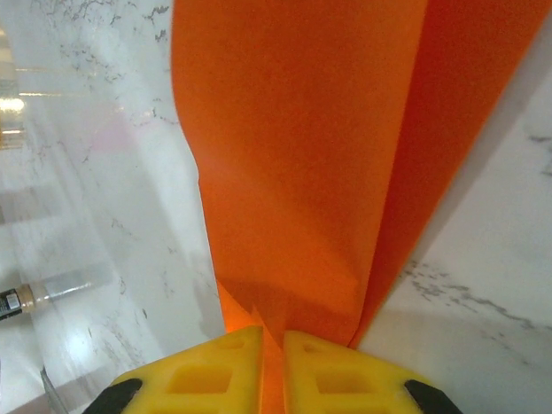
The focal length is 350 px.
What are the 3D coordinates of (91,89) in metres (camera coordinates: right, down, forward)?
(-0.084, -0.053, 0.157)

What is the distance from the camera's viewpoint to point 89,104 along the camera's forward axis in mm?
163

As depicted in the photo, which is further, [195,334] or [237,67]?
[195,334]

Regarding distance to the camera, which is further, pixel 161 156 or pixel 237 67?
pixel 161 156

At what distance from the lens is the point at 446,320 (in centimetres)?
6.2

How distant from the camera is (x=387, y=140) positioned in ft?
0.204

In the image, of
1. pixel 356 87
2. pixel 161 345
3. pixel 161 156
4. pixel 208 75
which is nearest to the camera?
pixel 356 87

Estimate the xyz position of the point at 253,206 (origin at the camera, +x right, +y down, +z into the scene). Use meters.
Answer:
(-0.006, 0.000, 0.091)

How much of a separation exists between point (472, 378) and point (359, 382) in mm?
21

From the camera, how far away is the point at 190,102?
0.326ft

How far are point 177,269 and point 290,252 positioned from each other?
0.065 m

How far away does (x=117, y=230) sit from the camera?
0.173m

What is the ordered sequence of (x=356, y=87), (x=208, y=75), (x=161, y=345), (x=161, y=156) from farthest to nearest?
(x=161, y=345), (x=161, y=156), (x=208, y=75), (x=356, y=87)

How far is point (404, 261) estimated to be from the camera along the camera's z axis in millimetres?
65

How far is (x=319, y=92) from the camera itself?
70mm

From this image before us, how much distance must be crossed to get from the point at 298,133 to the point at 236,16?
3.1 cm

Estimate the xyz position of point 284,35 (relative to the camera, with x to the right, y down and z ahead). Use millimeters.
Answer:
(2, -35, 72)

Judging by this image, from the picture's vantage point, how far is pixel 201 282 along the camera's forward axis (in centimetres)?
12.3

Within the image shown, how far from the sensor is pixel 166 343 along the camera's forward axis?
160 mm

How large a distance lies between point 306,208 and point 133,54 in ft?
0.296

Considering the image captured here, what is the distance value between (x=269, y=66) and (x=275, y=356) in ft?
0.247

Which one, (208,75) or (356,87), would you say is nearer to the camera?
(356,87)

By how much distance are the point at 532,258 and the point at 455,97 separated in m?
0.026
